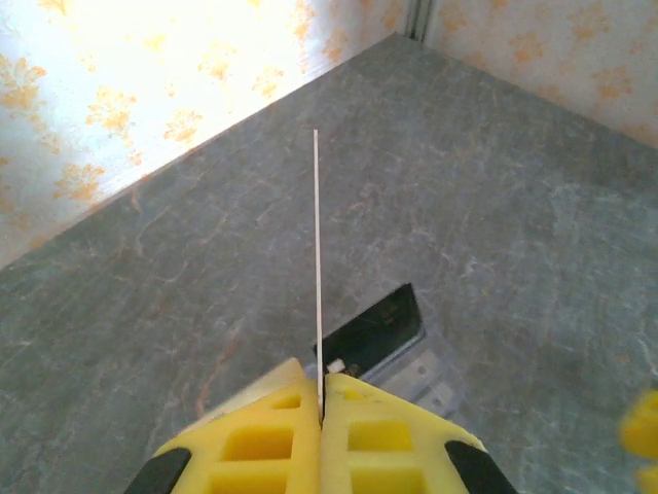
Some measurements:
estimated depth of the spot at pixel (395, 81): 0.646 meters
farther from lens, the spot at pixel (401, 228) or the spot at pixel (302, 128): the spot at pixel (302, 128)
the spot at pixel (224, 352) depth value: 0.385 meters
